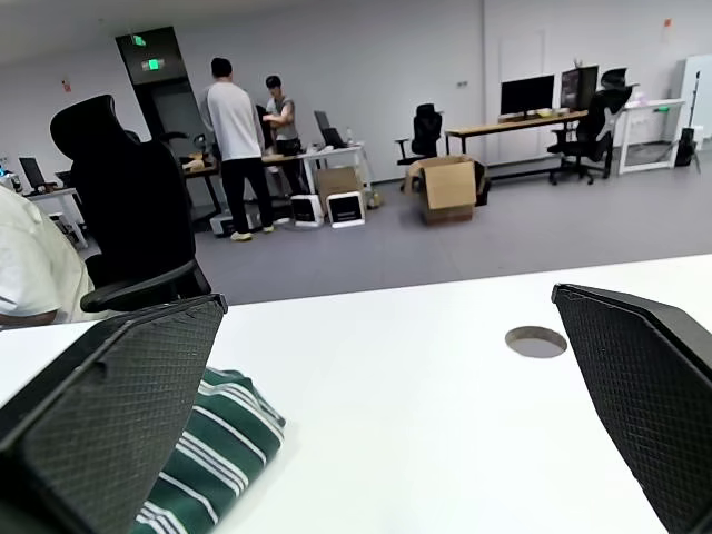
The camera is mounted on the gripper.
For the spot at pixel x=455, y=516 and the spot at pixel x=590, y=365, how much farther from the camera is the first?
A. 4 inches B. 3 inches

A

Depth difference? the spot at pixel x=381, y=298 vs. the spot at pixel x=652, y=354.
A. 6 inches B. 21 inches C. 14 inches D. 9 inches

C

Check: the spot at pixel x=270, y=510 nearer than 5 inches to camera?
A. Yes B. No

B

